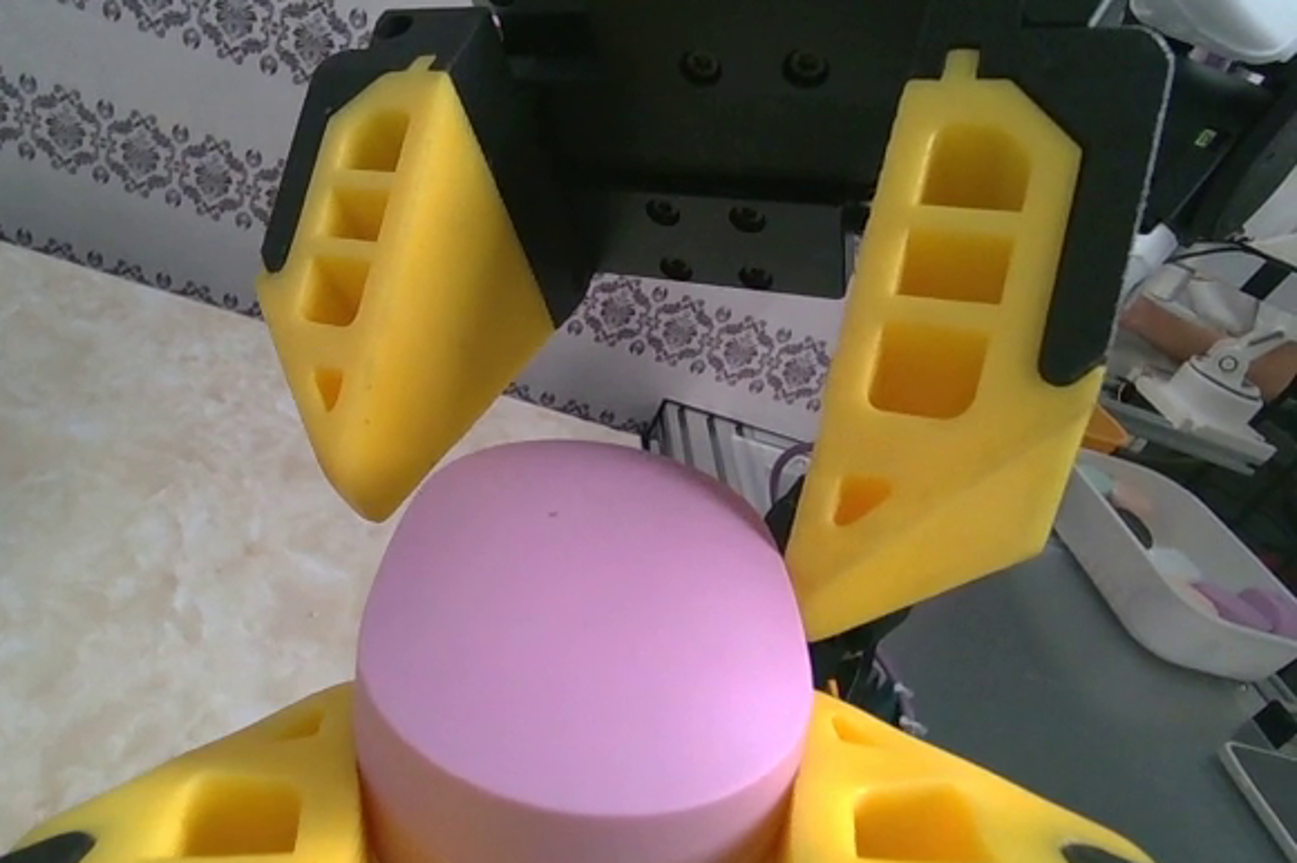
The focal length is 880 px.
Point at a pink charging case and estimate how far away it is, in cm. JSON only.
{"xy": [584, 696], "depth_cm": 6.7}
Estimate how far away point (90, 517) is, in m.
0.489
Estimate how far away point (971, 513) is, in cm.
9.2
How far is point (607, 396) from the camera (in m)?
0.823
